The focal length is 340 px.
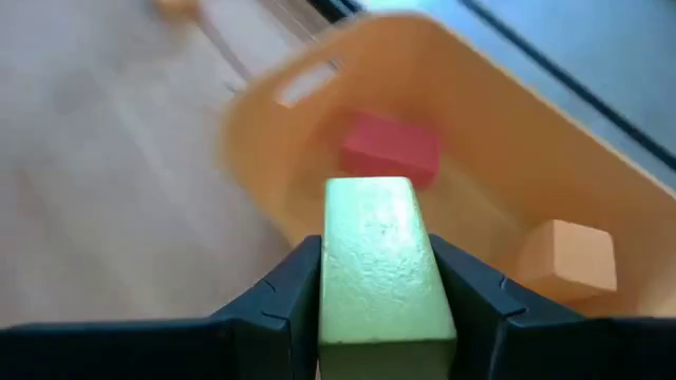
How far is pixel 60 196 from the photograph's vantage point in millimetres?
210

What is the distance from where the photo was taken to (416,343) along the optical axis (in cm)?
7.0

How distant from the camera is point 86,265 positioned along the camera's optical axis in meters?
0.20

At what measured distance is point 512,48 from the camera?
130.6 cm

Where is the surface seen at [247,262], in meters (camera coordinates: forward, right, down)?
(0.205, -0.058, 0.043)

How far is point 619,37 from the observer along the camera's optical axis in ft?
4.70

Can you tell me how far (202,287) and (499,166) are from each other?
7.54 inches

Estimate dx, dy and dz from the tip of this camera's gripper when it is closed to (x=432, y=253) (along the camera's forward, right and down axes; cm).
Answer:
(-1.9, 1.2, -0.2)

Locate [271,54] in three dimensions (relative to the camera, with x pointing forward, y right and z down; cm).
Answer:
(27.4, -5.9, -10.9)

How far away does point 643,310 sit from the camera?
152 millimetres

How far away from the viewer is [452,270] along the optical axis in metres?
0.08

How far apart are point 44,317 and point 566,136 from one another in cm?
28.8

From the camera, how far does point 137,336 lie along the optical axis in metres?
0.04

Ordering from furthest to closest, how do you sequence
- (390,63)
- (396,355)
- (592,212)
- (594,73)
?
1. (594,73)
2. (390,63)
3. (592,212)
4. (396,355)

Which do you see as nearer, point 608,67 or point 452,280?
point 452,280

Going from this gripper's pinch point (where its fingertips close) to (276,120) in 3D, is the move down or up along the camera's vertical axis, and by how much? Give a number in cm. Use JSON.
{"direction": "up", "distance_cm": 5.6}

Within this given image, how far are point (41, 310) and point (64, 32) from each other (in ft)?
0.69

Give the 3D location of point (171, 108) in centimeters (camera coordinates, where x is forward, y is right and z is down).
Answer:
(24.4, -12.4, -5.9)

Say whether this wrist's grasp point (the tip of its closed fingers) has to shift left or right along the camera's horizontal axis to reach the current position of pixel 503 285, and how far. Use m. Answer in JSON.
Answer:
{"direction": "right", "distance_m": 0.023}

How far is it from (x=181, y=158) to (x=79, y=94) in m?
0.09

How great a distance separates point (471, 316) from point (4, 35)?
36.5 centimetres

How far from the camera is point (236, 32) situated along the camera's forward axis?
28.0 centimetres

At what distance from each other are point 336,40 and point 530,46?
147.2 centimetres

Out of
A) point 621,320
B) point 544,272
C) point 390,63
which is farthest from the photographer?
point 390,63

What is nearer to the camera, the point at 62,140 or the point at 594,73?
the point at 62,140

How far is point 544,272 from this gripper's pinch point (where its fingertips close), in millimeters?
102
